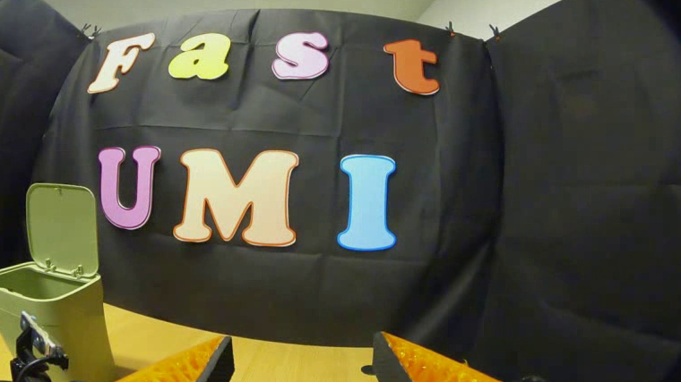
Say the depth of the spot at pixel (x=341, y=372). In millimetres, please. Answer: It's roughly 570 mm from the lens.
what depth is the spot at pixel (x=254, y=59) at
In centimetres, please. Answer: Estimated at 88.8 cm.
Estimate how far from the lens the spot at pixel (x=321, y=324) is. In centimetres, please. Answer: Close to 73.2 cm.
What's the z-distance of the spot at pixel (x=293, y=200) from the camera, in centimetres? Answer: Approximately 78.5 cm.
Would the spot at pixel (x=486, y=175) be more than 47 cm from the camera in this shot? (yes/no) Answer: yes
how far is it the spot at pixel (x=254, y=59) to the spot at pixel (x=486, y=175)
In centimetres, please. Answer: I get 89.2 cm.
